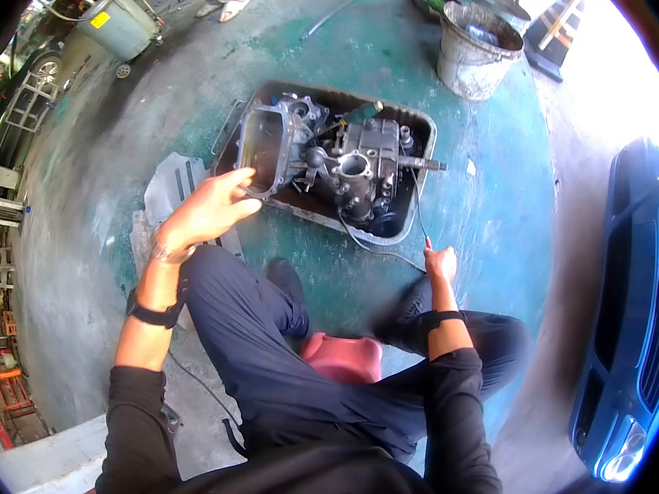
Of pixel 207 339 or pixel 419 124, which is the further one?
pixel 419 124

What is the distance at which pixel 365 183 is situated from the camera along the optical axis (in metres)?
0.578

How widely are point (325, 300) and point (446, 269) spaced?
15.58 inches

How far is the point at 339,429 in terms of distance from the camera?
34.2 centimetres

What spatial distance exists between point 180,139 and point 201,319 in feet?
2.903

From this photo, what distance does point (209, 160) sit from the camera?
0.877 meters

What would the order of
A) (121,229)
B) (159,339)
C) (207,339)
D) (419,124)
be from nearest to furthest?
(159,339) → (207,339) → (419,124) → (121,229)

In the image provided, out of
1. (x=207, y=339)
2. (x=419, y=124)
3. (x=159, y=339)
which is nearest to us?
(x=159, y=339)

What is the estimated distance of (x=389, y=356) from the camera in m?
0.729

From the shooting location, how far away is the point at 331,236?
2.548ft

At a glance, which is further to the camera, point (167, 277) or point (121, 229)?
point (121, 229)

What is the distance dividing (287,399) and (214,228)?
29.6 centimetres

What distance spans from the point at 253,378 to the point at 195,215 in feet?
0.914

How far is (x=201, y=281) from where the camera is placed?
0.362m

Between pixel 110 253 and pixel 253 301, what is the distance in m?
1.014

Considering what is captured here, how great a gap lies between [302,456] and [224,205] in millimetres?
340

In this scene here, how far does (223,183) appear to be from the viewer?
11.35 inches

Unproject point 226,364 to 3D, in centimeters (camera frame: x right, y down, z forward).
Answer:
(-17.2, 20.0, 37.1)

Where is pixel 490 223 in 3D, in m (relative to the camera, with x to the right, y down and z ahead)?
(0.533, -0.080, 0.714)

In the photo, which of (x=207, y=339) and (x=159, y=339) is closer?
(x=159, y=339)

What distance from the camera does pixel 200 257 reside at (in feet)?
1.231

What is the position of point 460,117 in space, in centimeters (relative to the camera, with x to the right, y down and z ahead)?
(48.3, -47.2, 74.6)

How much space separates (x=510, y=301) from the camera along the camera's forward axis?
680mm
